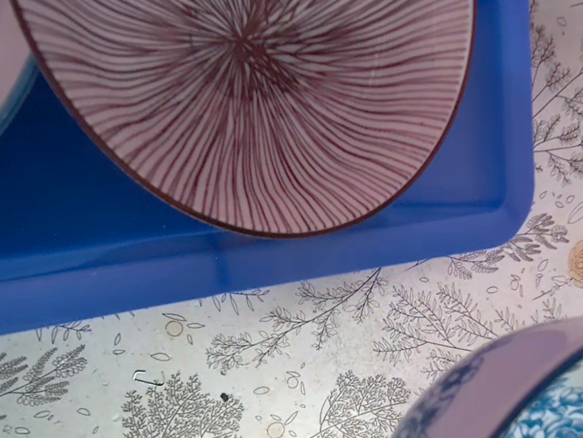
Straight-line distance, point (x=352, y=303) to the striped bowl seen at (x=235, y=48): 13.0 cm.
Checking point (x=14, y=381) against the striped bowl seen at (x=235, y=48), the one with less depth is the striped bowl seen at (x=235, y=48).
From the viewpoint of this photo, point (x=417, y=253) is 14.2 cm away.
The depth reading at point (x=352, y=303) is 24.2 cm.
